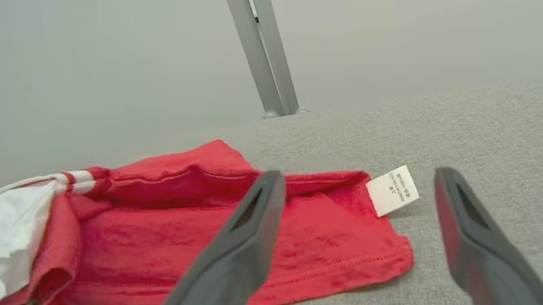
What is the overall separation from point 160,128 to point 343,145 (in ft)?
1.938

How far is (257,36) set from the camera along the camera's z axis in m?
0.718

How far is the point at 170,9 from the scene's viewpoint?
72.1 centimetres

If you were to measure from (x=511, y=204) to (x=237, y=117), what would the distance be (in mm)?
637

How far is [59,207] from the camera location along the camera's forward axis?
258 millimetres

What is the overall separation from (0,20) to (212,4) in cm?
40.9

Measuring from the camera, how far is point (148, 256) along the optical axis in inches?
9.84

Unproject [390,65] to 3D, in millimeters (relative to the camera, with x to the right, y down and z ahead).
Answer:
(223, -166, 686)

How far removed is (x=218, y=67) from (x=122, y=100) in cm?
22.0

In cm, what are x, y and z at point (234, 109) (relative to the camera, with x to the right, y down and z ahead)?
(-7.2, -8.7, 80.7)

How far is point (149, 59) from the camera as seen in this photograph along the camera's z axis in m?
0.780

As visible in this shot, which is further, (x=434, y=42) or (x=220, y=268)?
(x=434, y=42)

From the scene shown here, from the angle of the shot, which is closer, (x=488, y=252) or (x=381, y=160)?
(x=488, y=252)

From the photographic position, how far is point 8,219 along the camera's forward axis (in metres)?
0.259

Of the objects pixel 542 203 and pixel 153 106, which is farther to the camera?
pixel 153 106

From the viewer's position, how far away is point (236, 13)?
0.703 metres

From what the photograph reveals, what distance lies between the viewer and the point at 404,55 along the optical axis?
2.200ft
